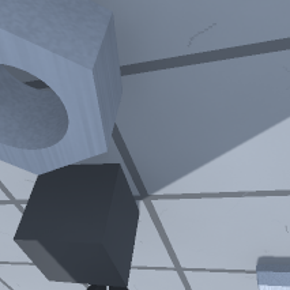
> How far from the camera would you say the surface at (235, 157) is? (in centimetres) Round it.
I'd estimate 11 centimetres.
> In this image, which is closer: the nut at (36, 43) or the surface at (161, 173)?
The nut at (36, 43) is nearer.
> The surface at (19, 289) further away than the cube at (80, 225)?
Yep
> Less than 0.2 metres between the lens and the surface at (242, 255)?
Yep
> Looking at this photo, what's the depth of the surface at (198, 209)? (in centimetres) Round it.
I'd say 14 centimetres.
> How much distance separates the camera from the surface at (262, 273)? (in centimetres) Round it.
It's about 15 centimetres away.
